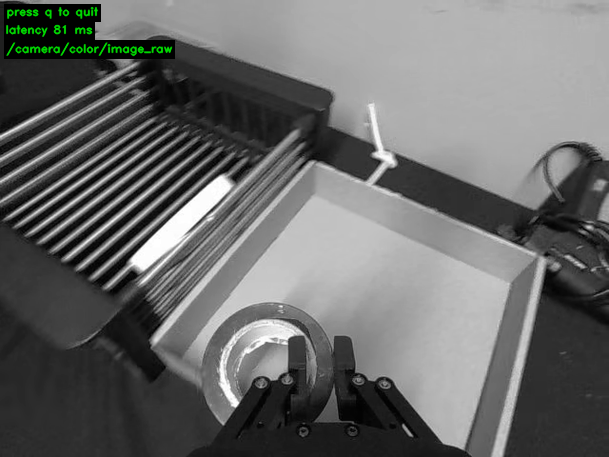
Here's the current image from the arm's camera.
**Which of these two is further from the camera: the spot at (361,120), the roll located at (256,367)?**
The spot at (361,120)

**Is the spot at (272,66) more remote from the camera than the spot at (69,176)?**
Yes

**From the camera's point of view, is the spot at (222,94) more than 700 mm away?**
No

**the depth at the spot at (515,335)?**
Roughly 241 mm

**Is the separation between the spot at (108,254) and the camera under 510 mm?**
Yes

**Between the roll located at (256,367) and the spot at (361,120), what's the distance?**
Roughly 287 mm

